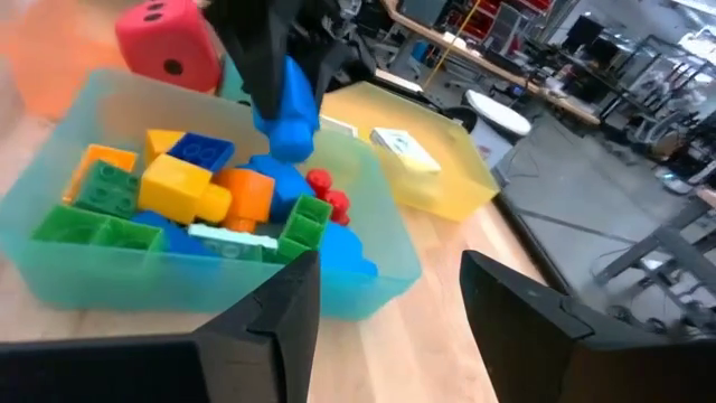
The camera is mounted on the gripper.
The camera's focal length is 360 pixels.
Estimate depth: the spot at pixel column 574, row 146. 486.2 cm
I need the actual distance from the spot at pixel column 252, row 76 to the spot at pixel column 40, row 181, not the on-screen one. 13.4 cm
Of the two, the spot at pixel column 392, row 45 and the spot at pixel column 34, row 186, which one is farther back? the spot at pixel column 392, row 45
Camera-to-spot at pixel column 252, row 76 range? 21.3 cm
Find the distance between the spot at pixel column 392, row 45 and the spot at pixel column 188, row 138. 381.5 cm
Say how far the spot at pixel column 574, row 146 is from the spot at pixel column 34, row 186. 563.9 cm
